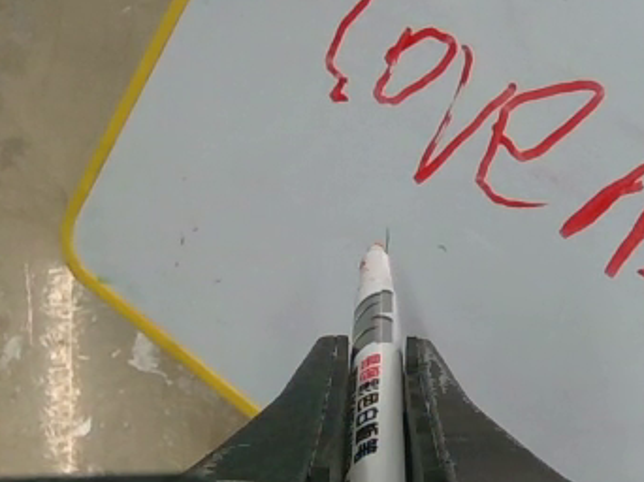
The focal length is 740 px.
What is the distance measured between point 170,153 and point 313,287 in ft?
0.232

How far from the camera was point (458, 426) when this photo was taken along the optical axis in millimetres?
97

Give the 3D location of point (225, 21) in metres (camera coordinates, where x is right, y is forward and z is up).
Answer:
(-0.032, 0.257, 0.074)

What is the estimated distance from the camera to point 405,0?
9.32 inches

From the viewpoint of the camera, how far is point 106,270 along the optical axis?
0.901ft

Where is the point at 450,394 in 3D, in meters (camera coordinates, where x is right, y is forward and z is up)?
(0.019, 0.110, -0.023)

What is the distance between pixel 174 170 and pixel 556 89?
13.2cm

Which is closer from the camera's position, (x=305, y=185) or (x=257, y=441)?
(x=257, y=441)

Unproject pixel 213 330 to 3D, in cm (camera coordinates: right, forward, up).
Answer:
(-3.7, 25.8, -3.1)

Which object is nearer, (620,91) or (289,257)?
(620,91)

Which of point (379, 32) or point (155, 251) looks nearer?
point (379, 32)

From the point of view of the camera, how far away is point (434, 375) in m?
0.119

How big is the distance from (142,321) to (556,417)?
5.75 inches

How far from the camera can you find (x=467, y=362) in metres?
0.225

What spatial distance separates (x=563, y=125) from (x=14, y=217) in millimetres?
335

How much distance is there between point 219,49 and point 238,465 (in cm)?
19.8

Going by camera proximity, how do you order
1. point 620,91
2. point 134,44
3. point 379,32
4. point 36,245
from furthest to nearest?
point 134,44, point 36,245, point 379,32, point 620,91

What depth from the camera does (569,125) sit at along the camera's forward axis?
218mm

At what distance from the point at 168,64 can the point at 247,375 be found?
0.111 metres

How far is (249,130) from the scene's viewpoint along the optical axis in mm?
255

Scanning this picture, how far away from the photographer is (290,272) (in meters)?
0.248

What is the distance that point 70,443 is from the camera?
0.379 m

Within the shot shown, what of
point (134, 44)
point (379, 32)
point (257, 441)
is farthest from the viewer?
point (134, 44)
